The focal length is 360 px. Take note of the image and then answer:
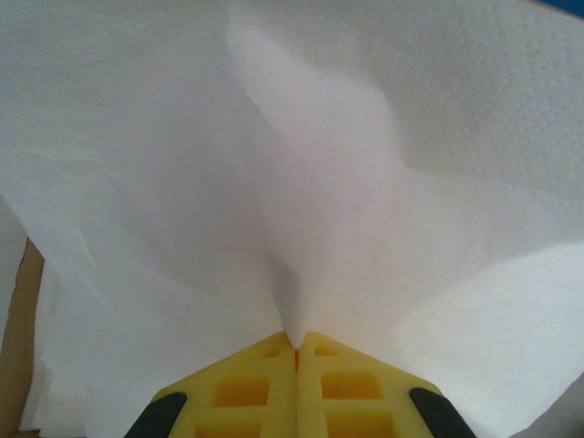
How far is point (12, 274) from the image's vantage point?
0.885 ft

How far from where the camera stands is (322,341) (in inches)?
3.31

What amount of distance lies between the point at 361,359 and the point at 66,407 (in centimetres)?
26.9

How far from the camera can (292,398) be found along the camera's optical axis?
6.1cm

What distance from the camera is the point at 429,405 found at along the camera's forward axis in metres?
0.06

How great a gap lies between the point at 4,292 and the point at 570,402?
1.778 ft

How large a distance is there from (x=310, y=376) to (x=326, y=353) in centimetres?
1.2

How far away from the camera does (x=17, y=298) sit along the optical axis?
0.24 meters

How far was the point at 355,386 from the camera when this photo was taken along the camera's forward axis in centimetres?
7.1

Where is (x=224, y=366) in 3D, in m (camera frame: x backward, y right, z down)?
(-0.073, -0.014, 0.030)

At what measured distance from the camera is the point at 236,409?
0.06 metres

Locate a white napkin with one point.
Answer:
(347, 182)

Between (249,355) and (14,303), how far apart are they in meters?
0.23

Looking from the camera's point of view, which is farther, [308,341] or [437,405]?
[308,341]

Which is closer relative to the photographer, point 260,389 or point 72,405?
point 260,389

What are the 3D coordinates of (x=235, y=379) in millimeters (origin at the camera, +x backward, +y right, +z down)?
(-70, -11, 32)

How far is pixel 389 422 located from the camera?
0.189 feet
